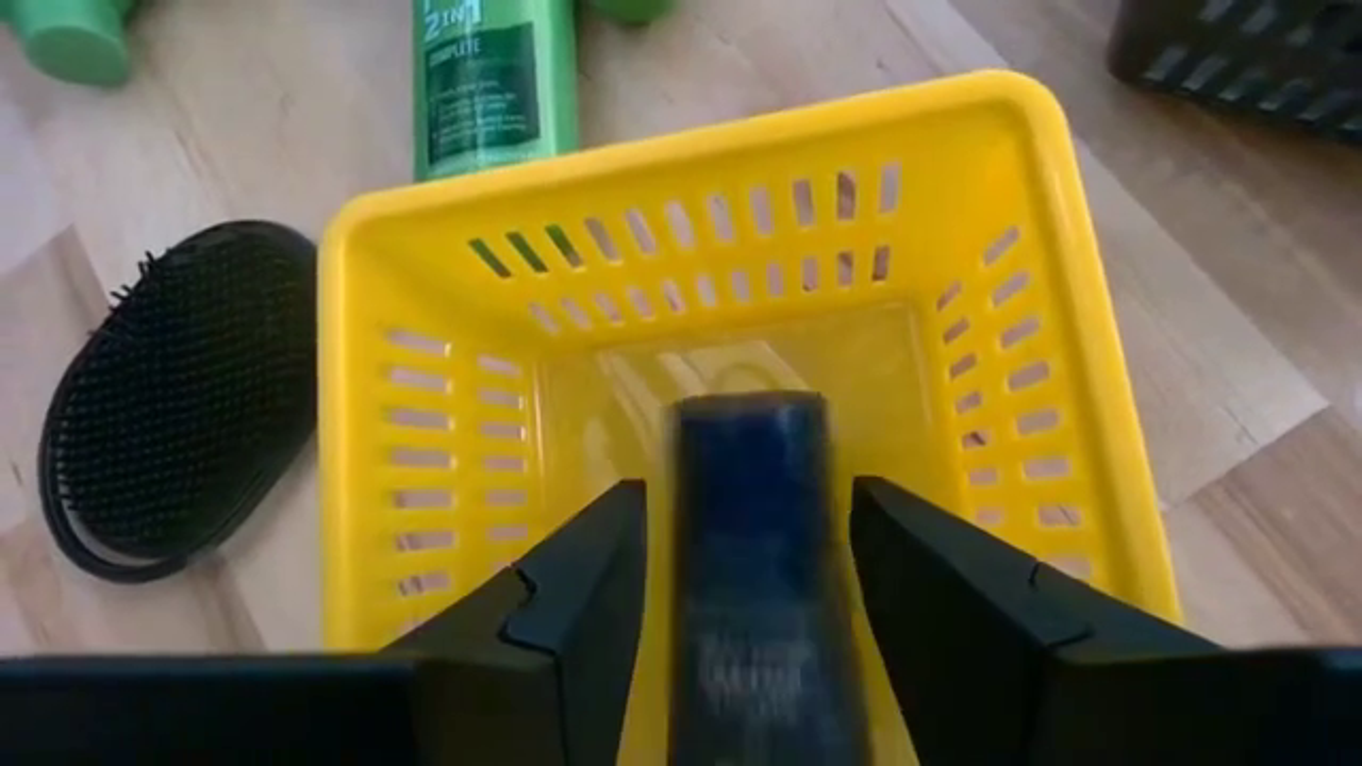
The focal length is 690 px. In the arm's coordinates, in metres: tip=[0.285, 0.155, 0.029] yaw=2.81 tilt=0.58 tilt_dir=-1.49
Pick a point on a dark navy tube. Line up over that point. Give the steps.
Dark navy tube: at (750, 575)
Going straight down, the gripper lands at: (761, 500)
Gap right in the picture ≈ -0.001 m
Gap up in the picture ≈ -0.011 m
Picture right, in the arm's axes = (cos(yaw), sin(yaw)) = (cos(2.81), sin(2.81)) = (-0.946, 0.326)
Picture up, in the arm's axes = (-sin(yaw), cos(yaw)) = (-0.326, -0.946)
Move = gap right × picture right + gap up × picture up = -0.001 × (-0.946, 0.326) + (-0.011) × (-0.326, -0.946) = (0.005, 0.010) m
Target = tip + move = (0.285, 0.155) + (0.005, 0.010) = (0.290, 0.165) m
Distance to move = √(0.005² + 0.010²) = 0.011 m
Already lined up (within 0.02 m)? 0.011 < 0.02, so yes
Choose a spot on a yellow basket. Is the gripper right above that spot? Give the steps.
Yellow basket: at (733, 320)
Going straight down, the gripper lands at: (761, 500)
Gap right in the picture ≈ -0.011 m
Gap up in the picture ≈ 0.038 m
Picture right, in the arm's axes = (cos(yaw), sin(yaw)) = (cos(2.81), sin(2.81)) = (-0.946, 0.326)
Picture up, in the arm's axes = (-sin(yaw), cos(yaw)) = (-0.326, -0.946)
Move = gap right × picture right + gap up × picture up = -0.011 × (-0.946, 0.326) + 0.038 × (-0.326, -0.946) = (-0.002, -0.040) m
Target = tip + move = (0.285, 0.155) + (-0.002, -0.040) = (0.283, 0.115) m
Distance to move = √((-0.002)² + (-0.040)²) = 0.040 m
Lined up (within 0.02 m)? 0.040 ≥ 0.02, so no
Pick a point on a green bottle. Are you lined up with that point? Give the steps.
Green bottle: at (490, 86)
Going straight down, the gripper lands at: (761, 500)
Gap right in the picture ≈ -0.061 m
Gap up in the picture ≈ 0.089 m
Picture right, in the arm's axes = (cos(yaw), sin(yaw)) = (cos(2.81), sin(2.81)) = (-0.946, 0.326)
Picture up, in the arm's axes = (-sin(yaw), cos(yaw)) = (-0.326, -0.946)
Move = gap right × picture right + gap up × picture up = -0.061 × (-0.946, 0.326) + 0.089 × (-0.326, -0.946) = (0.029, -0.104) m
Target = tip + move = (0.285, 0.155) + (0.029, -0.104) = (0.314, 0.051) m
Distance to move = √(0.029² + (-0.104)²) = 0.108 m
Lined up (within 0.02 m)? 0.108 ≥ 0.02, so no
